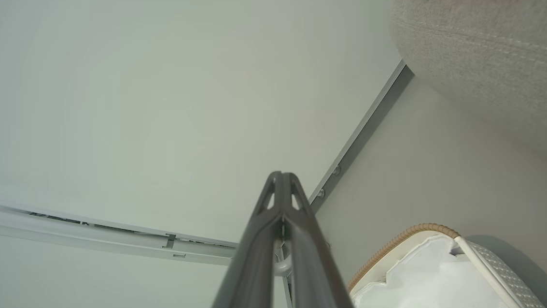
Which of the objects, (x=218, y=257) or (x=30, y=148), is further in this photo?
(x=218, y=257)

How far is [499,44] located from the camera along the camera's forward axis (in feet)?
0.550

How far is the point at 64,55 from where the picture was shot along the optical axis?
1.624 feet

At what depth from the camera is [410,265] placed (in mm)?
415

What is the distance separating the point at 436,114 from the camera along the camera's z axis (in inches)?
22.00

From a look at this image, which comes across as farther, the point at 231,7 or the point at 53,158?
the point at 53,158

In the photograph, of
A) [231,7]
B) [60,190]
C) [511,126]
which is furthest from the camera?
[60,190]

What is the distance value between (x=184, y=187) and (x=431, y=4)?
71.9 centimetres

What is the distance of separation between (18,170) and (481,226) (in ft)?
3.585

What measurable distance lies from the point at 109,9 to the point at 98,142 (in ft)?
1.063

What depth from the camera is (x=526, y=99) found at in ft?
0.543

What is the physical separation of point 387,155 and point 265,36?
1.486ft

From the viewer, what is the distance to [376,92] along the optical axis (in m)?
0.653

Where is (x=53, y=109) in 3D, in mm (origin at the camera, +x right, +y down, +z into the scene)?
(-523, -107, 548)

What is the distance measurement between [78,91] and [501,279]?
82.0cm

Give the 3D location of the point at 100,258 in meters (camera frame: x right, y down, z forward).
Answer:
(-0.479, 0.289, 0.634)

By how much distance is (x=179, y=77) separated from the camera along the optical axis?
0.566 m

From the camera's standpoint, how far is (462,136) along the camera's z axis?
0.487m

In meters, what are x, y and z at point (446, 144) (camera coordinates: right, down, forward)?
(0.382, -0.021, 0.514)

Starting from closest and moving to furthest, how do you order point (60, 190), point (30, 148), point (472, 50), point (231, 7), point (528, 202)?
point (472, 50)
point (528, 202)
point (231, 7)
point (30, 148)
point (60, 190)

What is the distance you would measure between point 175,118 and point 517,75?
2.057 feet

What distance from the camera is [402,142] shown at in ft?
2.063

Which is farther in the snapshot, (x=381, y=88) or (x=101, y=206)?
(x=101, y=206)
